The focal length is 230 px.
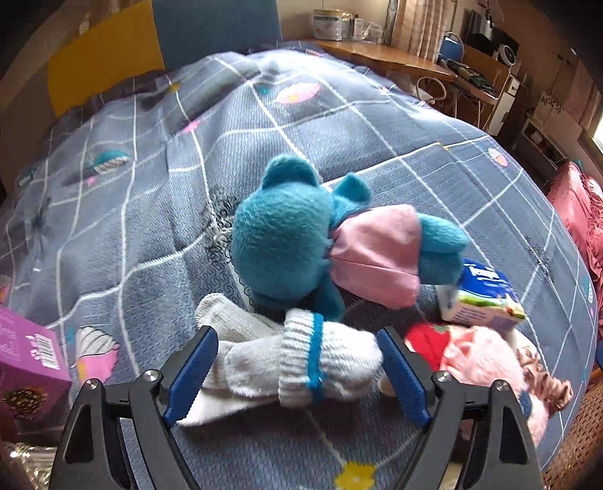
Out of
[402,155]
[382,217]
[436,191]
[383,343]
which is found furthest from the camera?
[402,155]

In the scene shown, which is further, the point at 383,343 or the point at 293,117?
the point at 293,117

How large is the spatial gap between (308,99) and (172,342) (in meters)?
0.31

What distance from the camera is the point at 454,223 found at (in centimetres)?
19.0

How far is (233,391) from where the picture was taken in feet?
0.35

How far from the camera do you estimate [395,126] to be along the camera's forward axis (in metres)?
0.25

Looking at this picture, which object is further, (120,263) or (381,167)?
(381,167)

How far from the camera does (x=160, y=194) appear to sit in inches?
7.87

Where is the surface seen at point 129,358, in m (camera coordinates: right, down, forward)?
(-0.125, 0.072, 0.130)

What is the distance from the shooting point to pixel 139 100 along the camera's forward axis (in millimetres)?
345

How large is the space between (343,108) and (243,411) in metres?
0.33

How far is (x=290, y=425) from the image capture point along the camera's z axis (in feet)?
0.39

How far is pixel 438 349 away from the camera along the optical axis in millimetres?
105

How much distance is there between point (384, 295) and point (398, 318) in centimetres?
3.3

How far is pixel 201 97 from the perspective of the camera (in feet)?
0.91

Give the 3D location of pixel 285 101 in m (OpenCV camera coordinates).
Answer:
(-0.014, -0.214, 0.252)

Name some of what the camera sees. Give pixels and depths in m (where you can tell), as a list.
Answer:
- grey checked bedspread [158,225]: 0.181 m
- pink dress [378,254]: 0.129 m
- purple box [26,362]

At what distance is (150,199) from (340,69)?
47.3 centimetres
